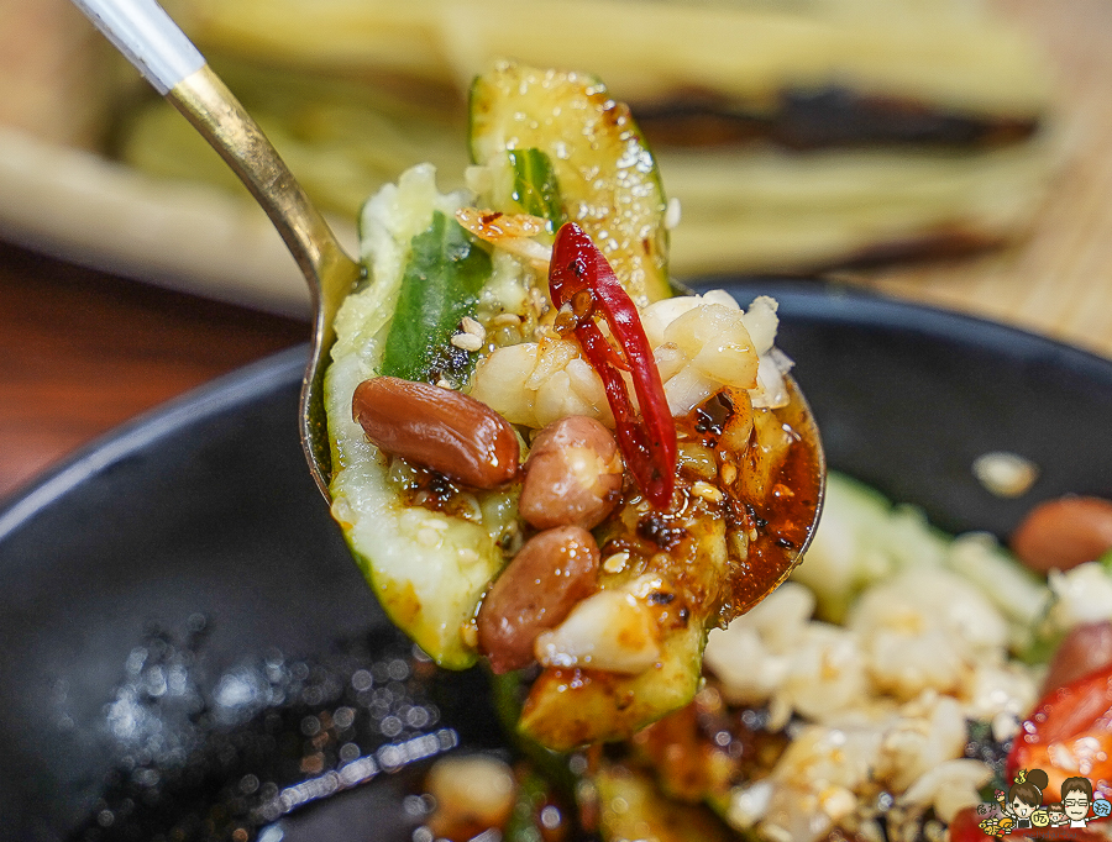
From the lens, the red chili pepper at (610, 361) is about 12 cm away.
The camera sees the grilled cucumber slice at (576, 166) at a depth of 14 cm.
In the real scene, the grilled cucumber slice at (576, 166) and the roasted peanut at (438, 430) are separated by 4 cm, point to point.
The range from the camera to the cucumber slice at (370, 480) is 12 cm.
